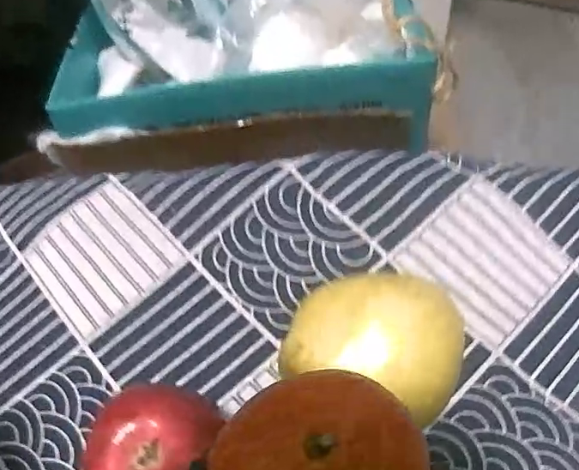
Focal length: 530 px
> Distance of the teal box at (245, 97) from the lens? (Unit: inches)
About 17.6in.
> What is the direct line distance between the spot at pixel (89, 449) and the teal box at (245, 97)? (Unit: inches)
About 13.3in.
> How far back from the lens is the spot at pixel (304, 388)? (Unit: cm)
About 9.9cm.
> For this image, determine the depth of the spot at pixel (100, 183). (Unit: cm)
About 30.8cm.
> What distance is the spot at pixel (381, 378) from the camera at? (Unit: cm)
About 18.3cm.
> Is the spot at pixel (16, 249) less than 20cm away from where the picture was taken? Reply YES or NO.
NO.
